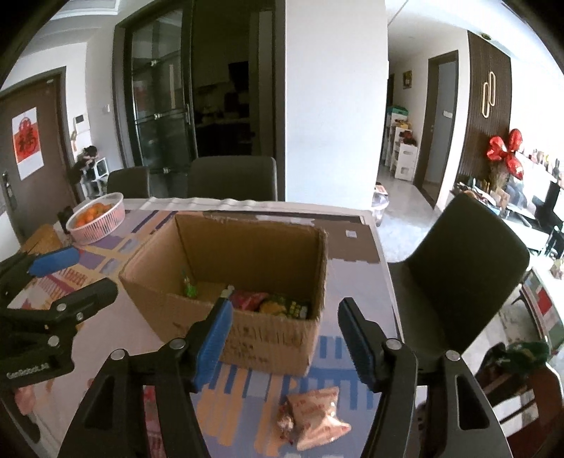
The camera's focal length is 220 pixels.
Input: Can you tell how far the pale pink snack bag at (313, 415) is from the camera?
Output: roughly 18.3 cm
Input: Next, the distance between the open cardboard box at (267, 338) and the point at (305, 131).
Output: roughly 125.7 cm
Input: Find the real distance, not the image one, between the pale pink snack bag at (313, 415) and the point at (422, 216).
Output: roughly 252.9 cm
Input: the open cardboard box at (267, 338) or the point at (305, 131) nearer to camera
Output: the open cardboard box at (267, 338)
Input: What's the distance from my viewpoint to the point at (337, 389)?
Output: roughly 22.9 cm
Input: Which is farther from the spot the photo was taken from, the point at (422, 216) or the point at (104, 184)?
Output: the point at (422, 216)
